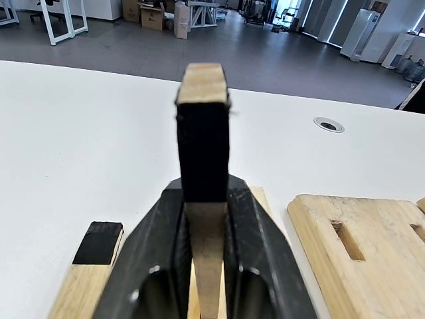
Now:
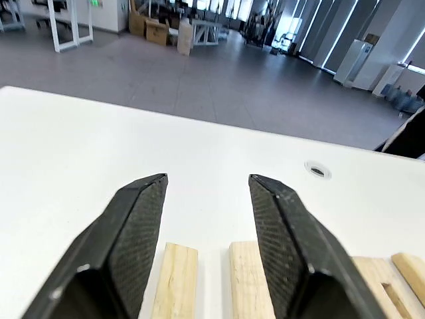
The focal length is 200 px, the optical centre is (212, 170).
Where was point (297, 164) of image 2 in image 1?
[305, 120]
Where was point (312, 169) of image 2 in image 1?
[323, 124]
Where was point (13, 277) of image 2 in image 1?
out of view
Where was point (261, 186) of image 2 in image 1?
on the gripper
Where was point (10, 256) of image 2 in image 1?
out of view
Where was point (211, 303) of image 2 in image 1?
hidden
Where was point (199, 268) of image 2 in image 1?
hidden
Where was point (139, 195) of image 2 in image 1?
on the gripper
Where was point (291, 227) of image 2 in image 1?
on the gripper
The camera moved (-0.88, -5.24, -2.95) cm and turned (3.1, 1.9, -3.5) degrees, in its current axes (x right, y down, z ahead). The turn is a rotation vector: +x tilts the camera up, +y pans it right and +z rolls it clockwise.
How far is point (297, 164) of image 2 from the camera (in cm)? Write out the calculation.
Match in image 1: (305, 120)
Lens distortion: small
Without the rotation = (305, 120) rotated by (-3.1, -1.9, 3.5) degrees = (299, 137)
Shift in y = 137 − 164 = -27 px
Pixels from centre = 137 − 170 = -33 px
Depth = (focal length × move down − pixels from centre × move ahead) / shift = (200 × (-5.24) − (-33) × (-2.95)) / (-27) = (-1048 − 97.35) / (-27) = -1145.35 / (-27) = 42.4 cm
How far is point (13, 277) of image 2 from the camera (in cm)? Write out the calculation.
Match in image 1: out of view, so can't triangulate
Estimated depth ≈ 17.5 cm
